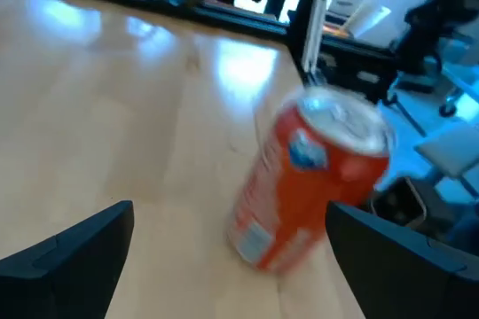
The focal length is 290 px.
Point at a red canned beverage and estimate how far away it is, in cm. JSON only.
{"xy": [320, 165], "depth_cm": 13.6}
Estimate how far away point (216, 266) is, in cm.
20.7
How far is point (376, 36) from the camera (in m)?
0.594
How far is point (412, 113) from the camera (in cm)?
239.4
